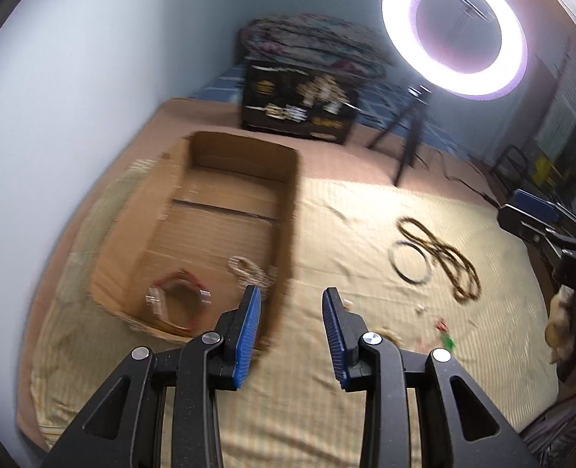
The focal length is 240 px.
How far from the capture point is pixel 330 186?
368mm

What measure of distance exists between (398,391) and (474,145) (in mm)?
2391

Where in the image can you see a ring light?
(456, 40)

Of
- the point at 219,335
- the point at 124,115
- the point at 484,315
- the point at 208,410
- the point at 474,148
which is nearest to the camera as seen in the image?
the point at 208,410

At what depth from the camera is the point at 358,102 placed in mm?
405

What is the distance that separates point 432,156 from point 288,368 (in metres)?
0.628

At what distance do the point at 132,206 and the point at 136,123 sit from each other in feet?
1.015

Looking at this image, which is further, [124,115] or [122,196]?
[124,115]

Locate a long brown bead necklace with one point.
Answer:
(443, 256)

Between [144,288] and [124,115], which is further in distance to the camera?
[124,115]

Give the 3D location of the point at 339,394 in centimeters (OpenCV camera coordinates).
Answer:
(5.0, 15.7, 18.9)

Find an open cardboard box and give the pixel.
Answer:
(289, 206)

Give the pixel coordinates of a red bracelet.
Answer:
(181, 302)

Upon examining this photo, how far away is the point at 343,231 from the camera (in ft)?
1.039

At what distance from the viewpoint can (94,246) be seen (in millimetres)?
226

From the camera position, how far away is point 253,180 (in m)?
0.336

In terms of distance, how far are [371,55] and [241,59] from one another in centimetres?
63.8

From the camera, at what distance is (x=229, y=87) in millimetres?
670

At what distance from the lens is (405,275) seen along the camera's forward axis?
11.22 inches

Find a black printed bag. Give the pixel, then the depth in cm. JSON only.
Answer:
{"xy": [297, 102], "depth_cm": 40.9}

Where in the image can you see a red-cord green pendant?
[449,341]

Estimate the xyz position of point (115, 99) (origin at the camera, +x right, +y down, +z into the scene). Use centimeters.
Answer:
(-31.5, -24.5, 29.2)

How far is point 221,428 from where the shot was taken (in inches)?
6.01
